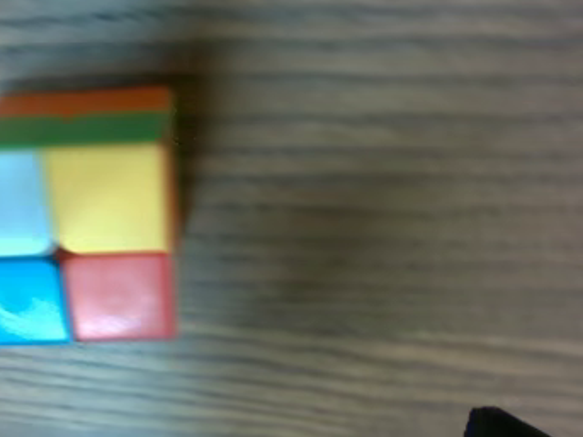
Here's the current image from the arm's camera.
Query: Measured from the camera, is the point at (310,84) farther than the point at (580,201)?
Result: No.
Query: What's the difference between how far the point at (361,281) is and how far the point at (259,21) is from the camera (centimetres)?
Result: 4.0
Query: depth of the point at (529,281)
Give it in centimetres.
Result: 19.8
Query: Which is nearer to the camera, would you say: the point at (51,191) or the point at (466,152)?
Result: point at (51,191)
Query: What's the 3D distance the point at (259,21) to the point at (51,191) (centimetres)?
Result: 7.4
